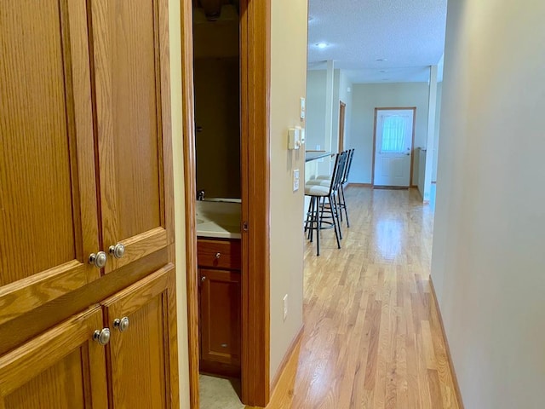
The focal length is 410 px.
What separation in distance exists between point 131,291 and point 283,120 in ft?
4.29

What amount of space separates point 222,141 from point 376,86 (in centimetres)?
872

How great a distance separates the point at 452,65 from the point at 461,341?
189 cm

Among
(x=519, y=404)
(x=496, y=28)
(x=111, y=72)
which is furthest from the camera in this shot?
(x=496, y=28)

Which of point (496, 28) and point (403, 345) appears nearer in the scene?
point (496, 28)

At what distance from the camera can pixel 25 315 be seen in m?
0.67

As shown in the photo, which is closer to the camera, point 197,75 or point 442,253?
point 197,75

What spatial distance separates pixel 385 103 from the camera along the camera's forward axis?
33.4 feet

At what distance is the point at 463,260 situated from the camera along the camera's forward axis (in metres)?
2.15

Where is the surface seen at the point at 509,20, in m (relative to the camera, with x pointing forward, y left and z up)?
(1.50, -0.87, 0.67)

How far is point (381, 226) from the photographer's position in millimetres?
5938

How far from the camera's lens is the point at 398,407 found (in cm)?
198

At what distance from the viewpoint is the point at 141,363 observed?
98 cm

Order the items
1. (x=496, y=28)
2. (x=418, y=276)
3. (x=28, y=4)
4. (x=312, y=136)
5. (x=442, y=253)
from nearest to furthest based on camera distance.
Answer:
1. (x=28, y=4)
2. (x=496, y=28)
3. (x=442, y=253)
4. (x=418, y=276)
5. (x=312, y=136)

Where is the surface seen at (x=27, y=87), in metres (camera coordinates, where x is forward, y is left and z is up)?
(0.63, 0.38, 0.18)

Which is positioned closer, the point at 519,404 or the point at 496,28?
the point at 519,404

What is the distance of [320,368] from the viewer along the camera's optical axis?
2307 millimetres

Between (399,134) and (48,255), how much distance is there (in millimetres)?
10308

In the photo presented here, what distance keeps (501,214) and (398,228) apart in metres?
4.41

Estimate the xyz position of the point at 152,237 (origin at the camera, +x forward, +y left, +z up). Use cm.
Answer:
(99, 29, -8)

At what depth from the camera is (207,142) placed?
7.94 ft

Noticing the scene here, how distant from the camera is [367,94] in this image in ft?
33.8

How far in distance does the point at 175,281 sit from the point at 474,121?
1684mm
